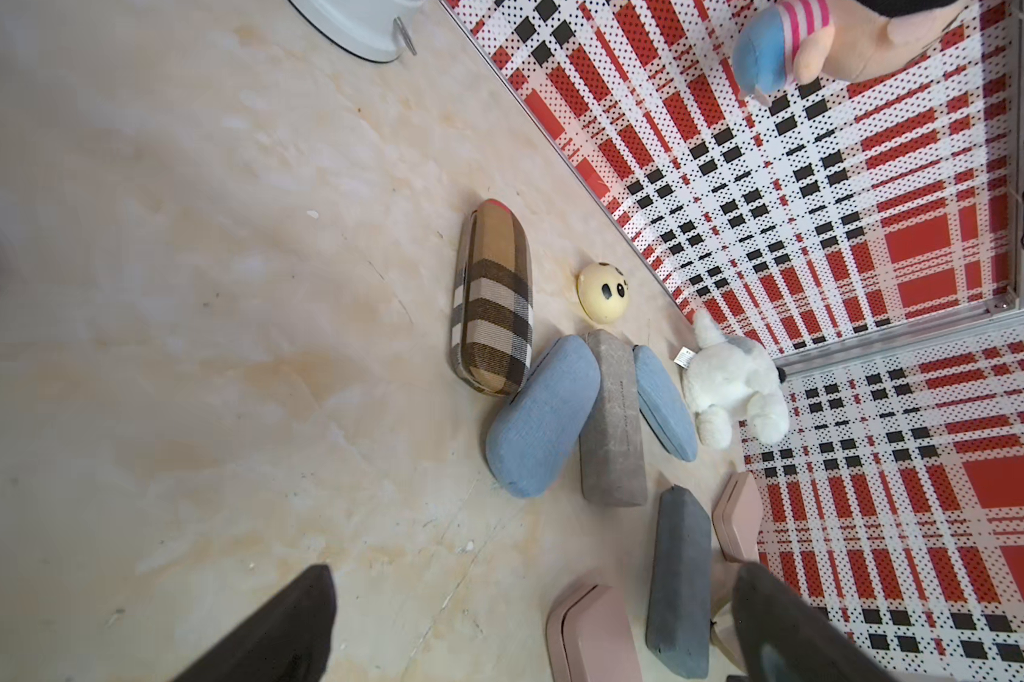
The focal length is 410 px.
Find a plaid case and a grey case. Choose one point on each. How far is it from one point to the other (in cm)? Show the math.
Plaid case: at (495, 294), depth ≈ 30.0 cm
Grey case: at (612, 469), depth ≈ 36.6 cm
Gap across the image ≈ 16.9 cm
Depth gap = 36.6 − 30.0 = 6.6 cm
Distance = √(gap across the image² + depth gap²) = √(16.9² + 6.6²) = 18.1 cm
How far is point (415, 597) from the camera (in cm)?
23.5
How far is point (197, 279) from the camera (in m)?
0.20
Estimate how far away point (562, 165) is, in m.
0.54
